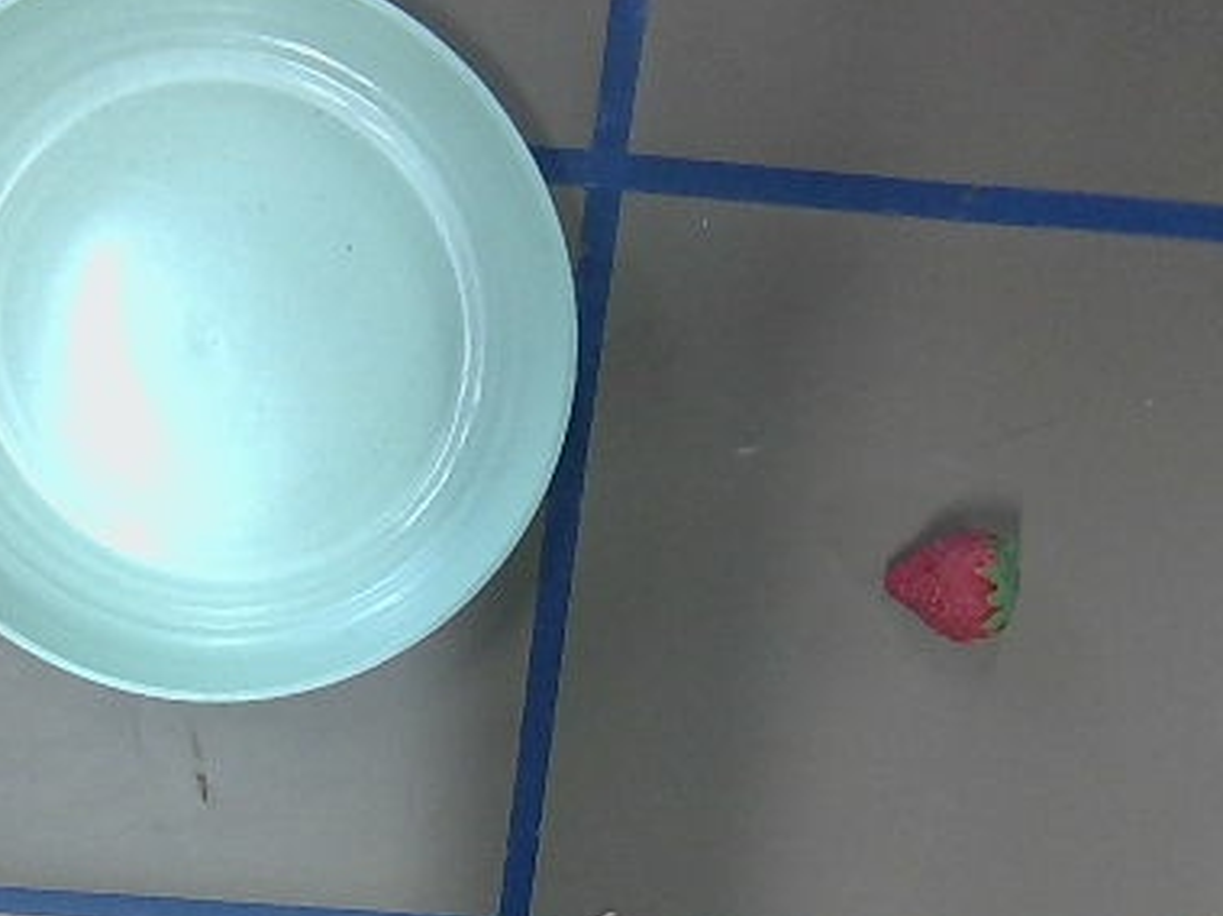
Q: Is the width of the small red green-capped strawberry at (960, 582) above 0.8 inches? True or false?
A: true
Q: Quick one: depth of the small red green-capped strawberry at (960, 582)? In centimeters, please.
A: 42.6
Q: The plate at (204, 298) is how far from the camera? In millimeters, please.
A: 417
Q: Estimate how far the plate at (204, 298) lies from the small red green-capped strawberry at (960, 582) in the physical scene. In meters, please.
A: 0.226
